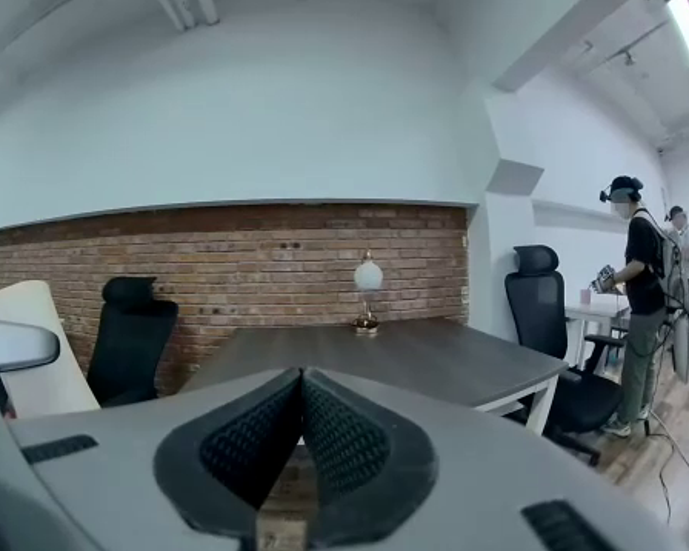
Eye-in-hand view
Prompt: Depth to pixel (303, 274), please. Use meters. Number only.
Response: 1.115

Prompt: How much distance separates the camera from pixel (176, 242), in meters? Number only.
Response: 0.978

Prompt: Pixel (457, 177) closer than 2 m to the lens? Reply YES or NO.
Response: YES

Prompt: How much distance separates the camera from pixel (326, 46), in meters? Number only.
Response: 0.981

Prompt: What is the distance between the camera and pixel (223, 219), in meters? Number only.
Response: 1.026

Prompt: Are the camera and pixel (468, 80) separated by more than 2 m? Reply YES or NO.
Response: NO

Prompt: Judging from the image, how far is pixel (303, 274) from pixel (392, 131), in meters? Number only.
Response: 0.853

